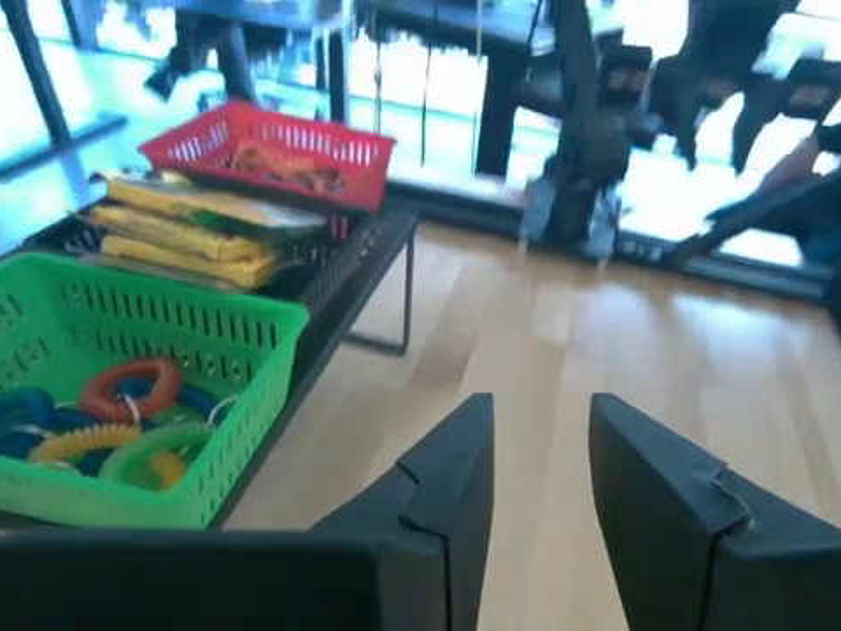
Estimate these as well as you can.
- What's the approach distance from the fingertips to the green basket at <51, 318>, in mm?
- 174 millimetres
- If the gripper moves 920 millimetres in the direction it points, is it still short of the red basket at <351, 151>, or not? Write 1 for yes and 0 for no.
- 0
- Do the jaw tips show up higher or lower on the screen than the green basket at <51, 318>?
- lower
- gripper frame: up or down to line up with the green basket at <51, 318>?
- down
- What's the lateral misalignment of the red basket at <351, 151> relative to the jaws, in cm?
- 12.0 centimetres to the left
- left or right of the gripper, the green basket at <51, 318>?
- left
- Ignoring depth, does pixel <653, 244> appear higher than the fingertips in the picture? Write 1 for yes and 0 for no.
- 1
